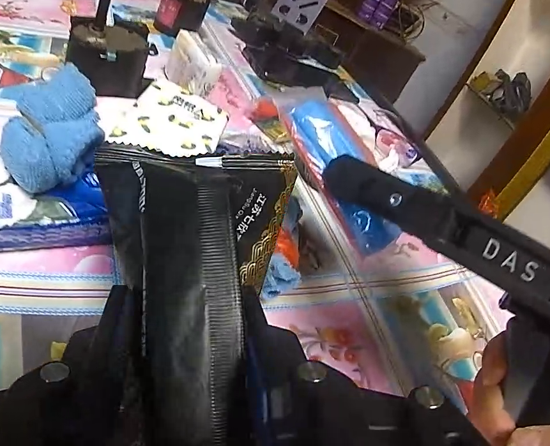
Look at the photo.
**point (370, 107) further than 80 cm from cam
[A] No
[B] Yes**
A

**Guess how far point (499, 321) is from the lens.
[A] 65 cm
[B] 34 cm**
B

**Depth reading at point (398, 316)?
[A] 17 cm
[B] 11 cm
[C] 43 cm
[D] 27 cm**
D

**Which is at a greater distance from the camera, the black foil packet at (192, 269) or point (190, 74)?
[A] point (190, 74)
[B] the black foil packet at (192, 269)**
A

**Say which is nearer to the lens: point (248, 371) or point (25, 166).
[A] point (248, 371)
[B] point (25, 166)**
A

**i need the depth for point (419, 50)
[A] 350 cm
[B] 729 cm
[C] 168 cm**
C

